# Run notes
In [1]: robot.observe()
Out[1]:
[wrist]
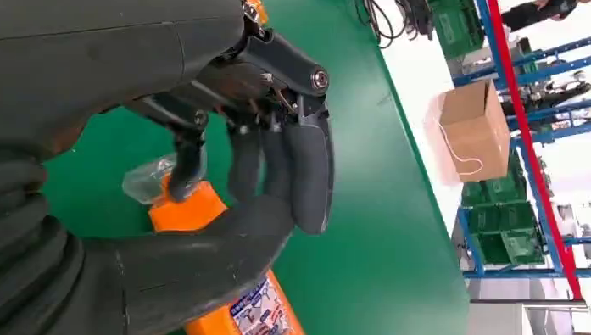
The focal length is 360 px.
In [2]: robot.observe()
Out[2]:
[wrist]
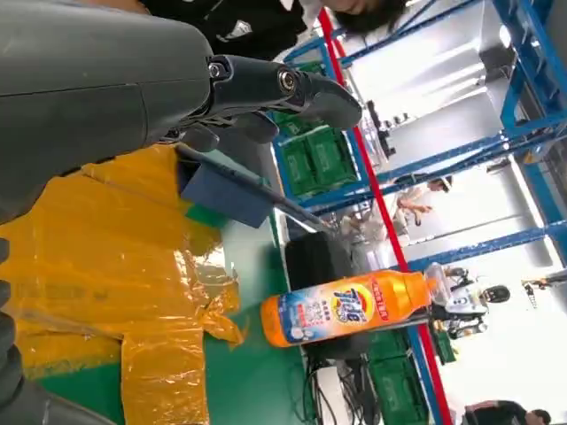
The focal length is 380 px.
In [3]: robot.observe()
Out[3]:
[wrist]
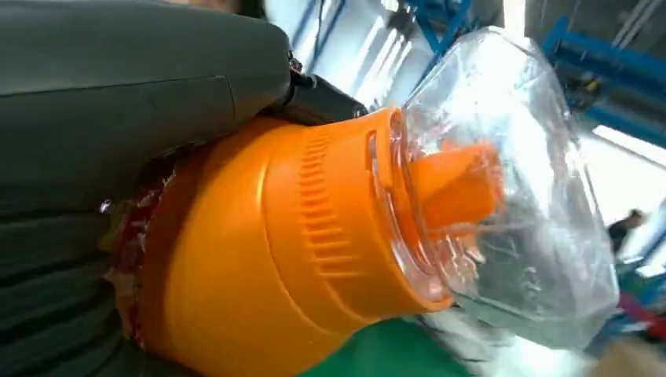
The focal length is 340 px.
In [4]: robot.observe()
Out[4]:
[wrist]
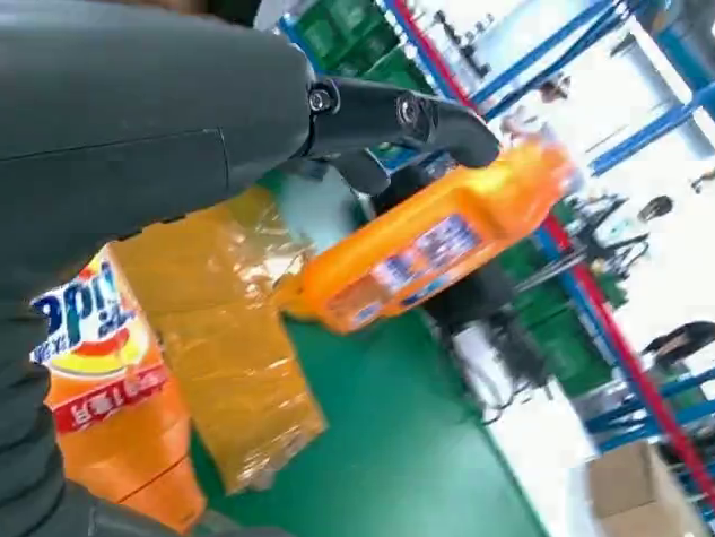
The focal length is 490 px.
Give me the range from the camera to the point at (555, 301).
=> 223.2 cm.
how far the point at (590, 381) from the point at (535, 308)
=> 41.2 cm.
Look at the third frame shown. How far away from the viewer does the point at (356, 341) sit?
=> 50.7 cm.
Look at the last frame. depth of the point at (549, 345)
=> 225.0 cm.
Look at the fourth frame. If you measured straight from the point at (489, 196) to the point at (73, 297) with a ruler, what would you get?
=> 32.9 cm.
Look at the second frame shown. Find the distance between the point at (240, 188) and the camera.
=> 60.3 cm.
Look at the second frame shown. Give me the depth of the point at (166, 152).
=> 52.9 cm.
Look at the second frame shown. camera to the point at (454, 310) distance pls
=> 367.5 cm.
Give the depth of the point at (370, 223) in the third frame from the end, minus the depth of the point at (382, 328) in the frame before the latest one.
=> 354.7 cm.
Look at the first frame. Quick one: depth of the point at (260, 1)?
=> 45.1 cm.
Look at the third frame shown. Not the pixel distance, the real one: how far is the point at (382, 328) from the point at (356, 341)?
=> 8.9 cm.
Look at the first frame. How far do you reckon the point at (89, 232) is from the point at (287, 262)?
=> 20.8 cm.
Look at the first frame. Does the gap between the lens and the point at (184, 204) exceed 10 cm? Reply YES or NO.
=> YES.
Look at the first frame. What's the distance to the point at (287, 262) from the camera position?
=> 40.0 cm.
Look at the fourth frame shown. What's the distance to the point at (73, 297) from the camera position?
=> 23.1 cm.
